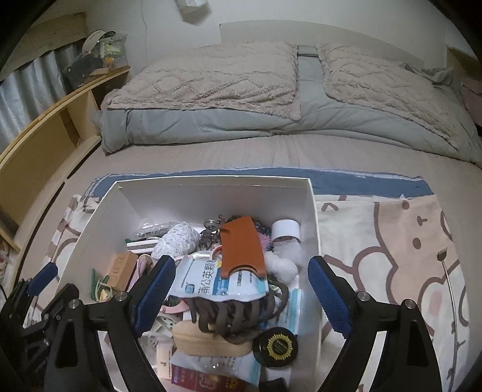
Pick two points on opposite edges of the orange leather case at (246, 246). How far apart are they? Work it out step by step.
Physical span: about 4.5 cm
Edge pixels: (222, 247), (261, 246)
Span in pixels = sqrt((261 - 222)^2 + (247 - 246)^2) = 39 px
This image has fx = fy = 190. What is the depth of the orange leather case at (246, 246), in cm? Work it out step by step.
Distance from the camera = focal length * physical span / span in pixels = 190 * 4.5 / 39 = 21.9 cm
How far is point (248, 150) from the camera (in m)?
0.49
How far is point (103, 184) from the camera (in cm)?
43.6
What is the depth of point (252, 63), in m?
0.51
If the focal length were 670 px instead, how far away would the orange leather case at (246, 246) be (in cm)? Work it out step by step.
Distance from the camera = focal length * physical span / span in pixels = 670 * 4.5 / 39 = 77.3 cm
